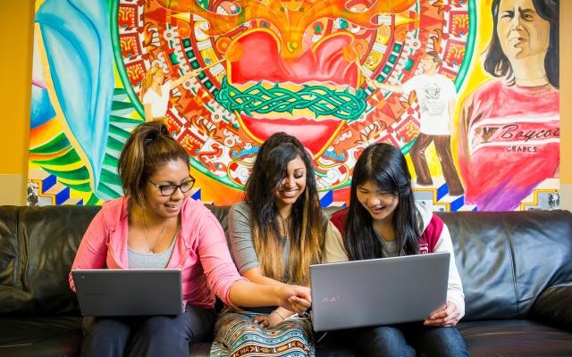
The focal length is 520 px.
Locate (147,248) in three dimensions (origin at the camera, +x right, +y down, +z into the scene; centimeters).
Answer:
(-45, 23, 169)

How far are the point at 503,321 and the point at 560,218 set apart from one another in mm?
545

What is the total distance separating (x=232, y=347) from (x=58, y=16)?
1689 mm

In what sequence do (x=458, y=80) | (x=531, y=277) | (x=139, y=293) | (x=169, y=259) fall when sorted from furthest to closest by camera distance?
(x=458, y=80), (x=531, y=277), (x=169, y=259), (x=139, y=293)

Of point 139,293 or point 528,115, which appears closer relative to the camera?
point 139,293

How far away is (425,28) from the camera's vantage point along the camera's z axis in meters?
2.38

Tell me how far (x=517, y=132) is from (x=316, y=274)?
1554mm

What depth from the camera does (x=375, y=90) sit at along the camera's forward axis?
2.37m

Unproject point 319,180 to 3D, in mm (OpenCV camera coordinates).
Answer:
(153, 10, 2363)

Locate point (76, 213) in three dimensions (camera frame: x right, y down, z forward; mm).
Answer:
(-838, 141, 2066)

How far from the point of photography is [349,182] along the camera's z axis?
7.79ft

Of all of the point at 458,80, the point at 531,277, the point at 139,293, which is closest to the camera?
the point at 139,293

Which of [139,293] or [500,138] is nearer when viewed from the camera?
[139,293]

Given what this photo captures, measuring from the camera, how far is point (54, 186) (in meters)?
2.28

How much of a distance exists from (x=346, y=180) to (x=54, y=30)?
1.46m

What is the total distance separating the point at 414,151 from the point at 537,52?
0.74 metres

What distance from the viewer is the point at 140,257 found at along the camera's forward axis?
1.66 meters

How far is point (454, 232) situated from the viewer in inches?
81.9

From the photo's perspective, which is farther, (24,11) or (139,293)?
(24,11)

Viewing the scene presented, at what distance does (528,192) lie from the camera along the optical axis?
240 cm

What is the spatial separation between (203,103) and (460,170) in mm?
1215

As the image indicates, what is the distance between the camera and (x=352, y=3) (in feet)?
7.77

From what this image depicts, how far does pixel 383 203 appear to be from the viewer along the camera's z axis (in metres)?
1.66
